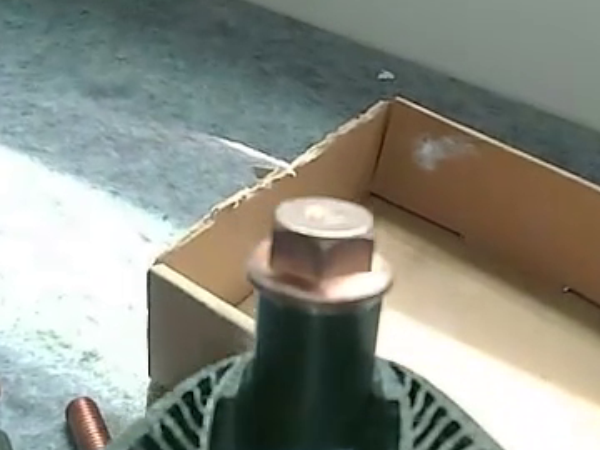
The direct distance between the sleeve near <309, 340> and point <555, 224> works out to 23 cm.
From where the picture was taken, the sleeve near <309, 340> is about 10 cm away.
In camera coordinates, point <375, 175> has a depth of 35 cm.
In the real scene, point <429, 125> and the bolt near <320, 250> are separated by 23 cm, point to point.
The picture puts the bolt near <320, 250> at a depth of 10 cm.
From the viewpoint of this photo, point <580, 247> is 30 cm away.
